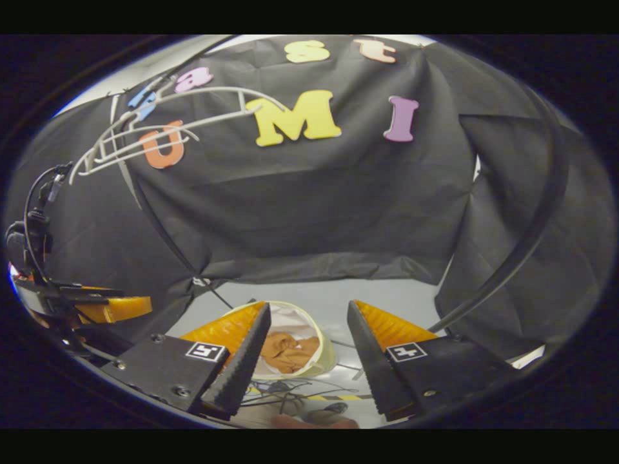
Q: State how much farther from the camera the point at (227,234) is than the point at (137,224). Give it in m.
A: 0.400
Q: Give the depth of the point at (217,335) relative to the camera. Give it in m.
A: 0.098
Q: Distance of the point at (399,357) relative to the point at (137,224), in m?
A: 1.231
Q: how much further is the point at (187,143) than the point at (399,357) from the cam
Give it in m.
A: 0.765
